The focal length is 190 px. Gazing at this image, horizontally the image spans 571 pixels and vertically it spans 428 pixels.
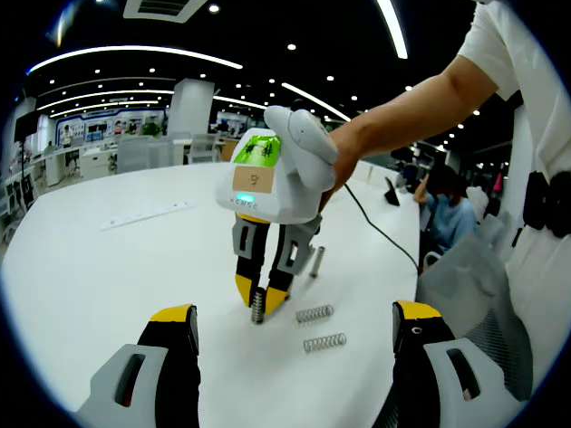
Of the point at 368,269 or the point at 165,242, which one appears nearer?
the point at 165,242

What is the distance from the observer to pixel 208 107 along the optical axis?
15.388 feet

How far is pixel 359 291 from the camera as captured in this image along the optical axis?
298 mm

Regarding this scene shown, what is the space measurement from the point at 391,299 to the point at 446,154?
6.595 meters

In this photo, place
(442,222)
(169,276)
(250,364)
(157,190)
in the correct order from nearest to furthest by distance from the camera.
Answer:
(250,364) → (169,276) → (157,190) → (442,222)

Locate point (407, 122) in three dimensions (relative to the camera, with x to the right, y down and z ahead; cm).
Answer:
(14.3, -11.0, 17.5)

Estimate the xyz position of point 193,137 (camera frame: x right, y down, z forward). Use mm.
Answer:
(-1411, -1177, 2534)

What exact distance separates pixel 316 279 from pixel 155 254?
0.298 m

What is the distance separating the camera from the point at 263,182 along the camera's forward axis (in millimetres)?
105

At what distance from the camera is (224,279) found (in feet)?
0.921

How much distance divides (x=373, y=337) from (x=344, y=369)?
0.071 m

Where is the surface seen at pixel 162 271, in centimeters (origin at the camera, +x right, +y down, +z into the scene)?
(-20.3, 9.3, 26.0)

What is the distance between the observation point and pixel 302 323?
0.227 meters

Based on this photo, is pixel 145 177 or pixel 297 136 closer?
pixel 297 136

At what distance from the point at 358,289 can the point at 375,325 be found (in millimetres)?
83

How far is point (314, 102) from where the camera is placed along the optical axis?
5.184 metres

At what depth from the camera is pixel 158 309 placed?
0.192 metres

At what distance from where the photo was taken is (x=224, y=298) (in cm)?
24.6

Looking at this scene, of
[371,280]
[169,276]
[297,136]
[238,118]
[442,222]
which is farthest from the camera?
[238,118]

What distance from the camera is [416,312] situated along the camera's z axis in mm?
76

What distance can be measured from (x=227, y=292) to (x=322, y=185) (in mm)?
227

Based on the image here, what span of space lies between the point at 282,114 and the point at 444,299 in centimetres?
38.3

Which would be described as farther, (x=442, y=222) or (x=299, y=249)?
(x=442, y=222)
